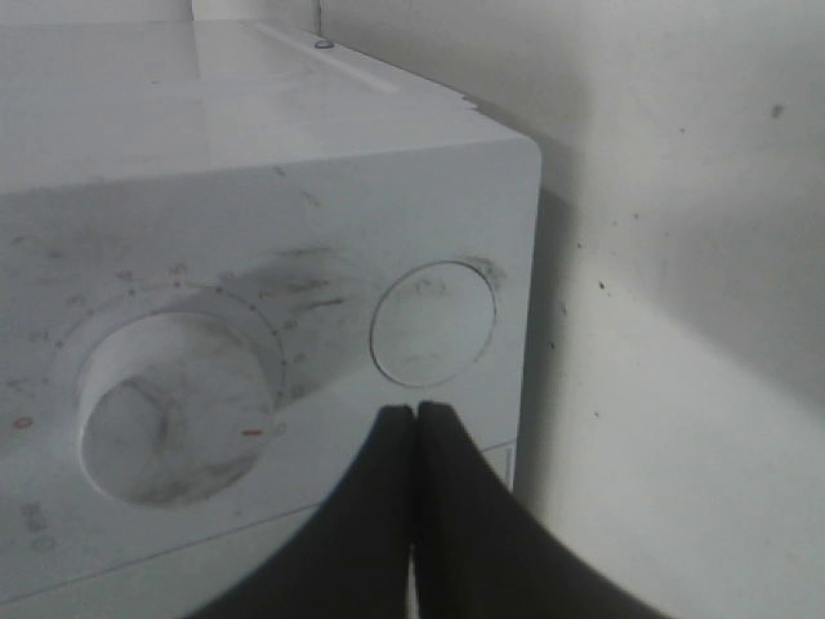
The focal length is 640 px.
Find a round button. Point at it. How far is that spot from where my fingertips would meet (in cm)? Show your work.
Where the fingertips would meet: at (413, 452), depth ≈ 12.0 cm
Round button: at (433, 319), depth ≈ 16.5 cm
Ahead = object depth - fingertip depth = 16.5 - 12.0 = 4.5 cm
Right of the fingertips ≈ 0.5 cm
Down from the fingertips ≈ -2.3 cm
Total distance = sqrt(ahead^2 + right^2 + down^2) = sqrt(4.5^2 + 0.5^2 + (-2.3)^2) = 5.1 cm
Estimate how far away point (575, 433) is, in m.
0.199
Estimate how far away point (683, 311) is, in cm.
15.0
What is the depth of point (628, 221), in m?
0.162
